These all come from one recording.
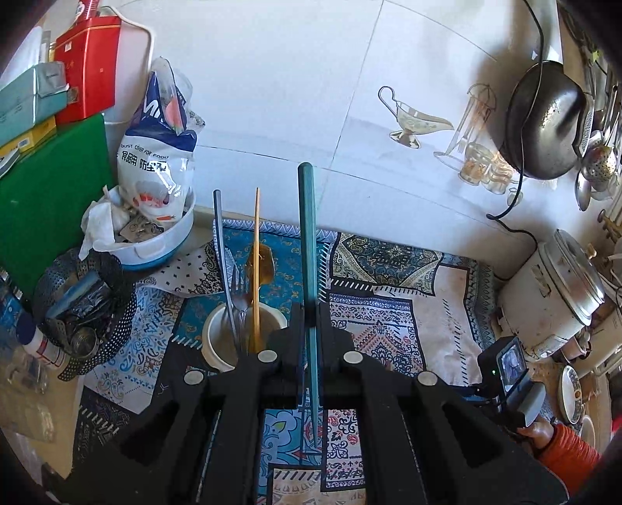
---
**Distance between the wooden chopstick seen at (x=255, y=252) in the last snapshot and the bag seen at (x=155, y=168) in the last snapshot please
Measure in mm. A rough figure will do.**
Approx. 185 millimetres

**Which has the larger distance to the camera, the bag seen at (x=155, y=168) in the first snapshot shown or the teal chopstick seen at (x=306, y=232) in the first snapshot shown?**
The bag

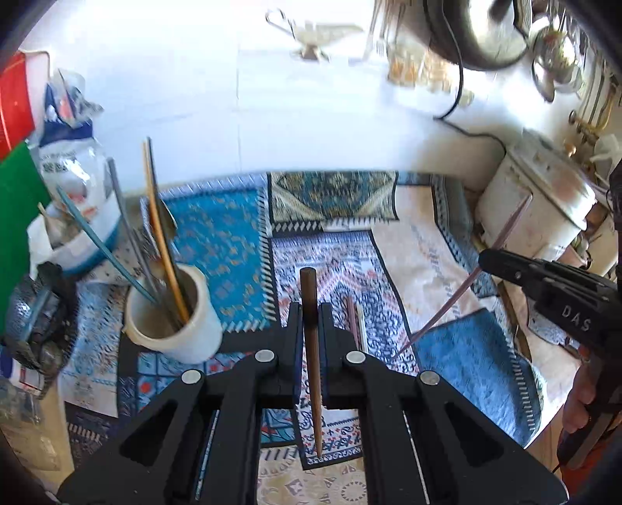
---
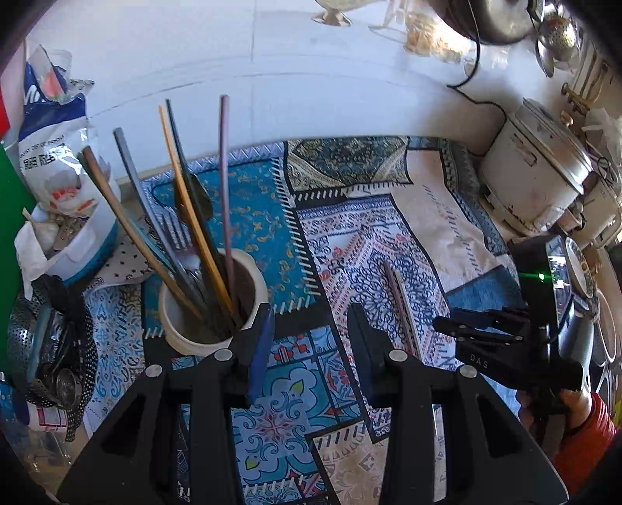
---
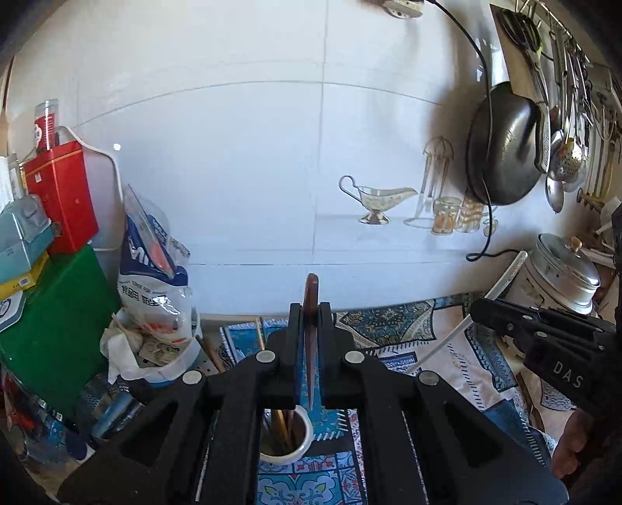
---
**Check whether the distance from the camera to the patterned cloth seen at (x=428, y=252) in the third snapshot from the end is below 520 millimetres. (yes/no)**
Yes

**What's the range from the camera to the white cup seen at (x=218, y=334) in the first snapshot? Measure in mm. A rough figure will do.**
Approx. 237 millimetres

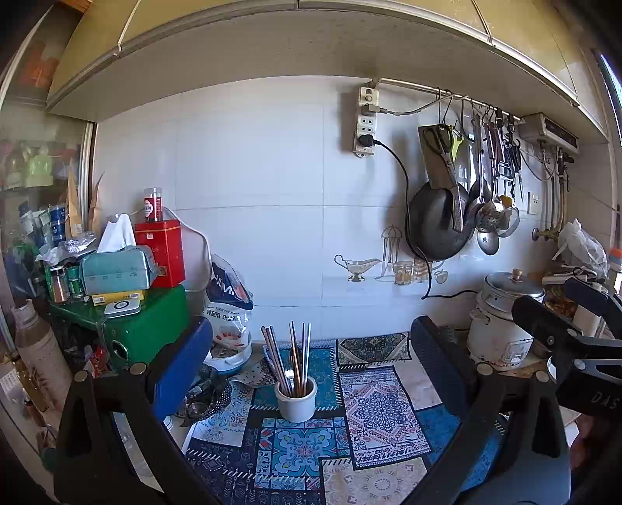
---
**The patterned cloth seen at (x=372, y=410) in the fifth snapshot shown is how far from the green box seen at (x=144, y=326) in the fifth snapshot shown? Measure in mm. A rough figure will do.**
Approx. 571 millimetres

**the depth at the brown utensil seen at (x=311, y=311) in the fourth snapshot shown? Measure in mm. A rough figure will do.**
Approx. 114 millimetres

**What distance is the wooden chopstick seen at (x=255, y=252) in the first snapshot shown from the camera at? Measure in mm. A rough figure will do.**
Approx. 236 millimetres

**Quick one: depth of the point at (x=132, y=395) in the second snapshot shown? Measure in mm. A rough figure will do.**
Approx. 190 millimetres

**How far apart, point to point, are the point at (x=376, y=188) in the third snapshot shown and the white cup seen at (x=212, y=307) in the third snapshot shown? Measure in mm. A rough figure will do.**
Approx. 316 millimetres

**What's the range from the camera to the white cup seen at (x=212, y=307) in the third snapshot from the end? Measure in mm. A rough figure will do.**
Approx. 200 millimetres

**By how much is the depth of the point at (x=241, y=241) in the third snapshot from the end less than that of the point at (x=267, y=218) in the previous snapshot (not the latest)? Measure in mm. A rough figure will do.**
56 millimetres

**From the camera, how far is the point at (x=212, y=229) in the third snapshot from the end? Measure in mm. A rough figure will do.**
Approx. 312 millimetres

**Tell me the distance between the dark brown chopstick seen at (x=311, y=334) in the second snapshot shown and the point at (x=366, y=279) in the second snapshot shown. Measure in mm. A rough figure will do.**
Approx. 238 millimetres

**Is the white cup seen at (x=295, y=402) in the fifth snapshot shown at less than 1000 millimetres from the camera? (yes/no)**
Yes

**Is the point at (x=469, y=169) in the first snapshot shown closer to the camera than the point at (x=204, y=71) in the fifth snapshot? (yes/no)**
Yes

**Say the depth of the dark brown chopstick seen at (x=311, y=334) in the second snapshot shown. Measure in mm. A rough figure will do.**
Approx. 121 millimetres

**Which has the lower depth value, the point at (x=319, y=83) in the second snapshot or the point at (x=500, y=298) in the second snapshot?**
The point at (x=319, y=83) in the second snapshot

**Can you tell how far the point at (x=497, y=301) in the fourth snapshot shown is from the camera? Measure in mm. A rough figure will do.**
Approx. 125 millimetres

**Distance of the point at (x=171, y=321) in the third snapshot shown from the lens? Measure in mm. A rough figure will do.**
Approx. 159 millimetres

